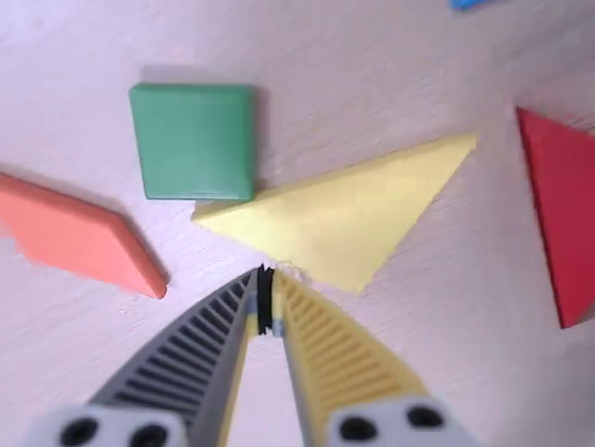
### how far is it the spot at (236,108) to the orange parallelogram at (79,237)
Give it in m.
distance from the spot at (236,108) to the orange parallelogram at (79,237) is roughly 0.068 meters

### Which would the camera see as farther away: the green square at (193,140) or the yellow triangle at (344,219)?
Of the green square at (193,140) and the yellow triangle at (344,219), the one farther from the camera is the yellow triangle.

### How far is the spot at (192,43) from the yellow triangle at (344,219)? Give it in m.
The Euclidean distance from the spot at (192,43) to the yellow triangle at (344,219) measures 0.072 meters.

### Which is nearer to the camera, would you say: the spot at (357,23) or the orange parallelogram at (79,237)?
For the spot at (357,23) versus the orange parallelogram at (79,237), closer to the camera is the spot at (357,23).

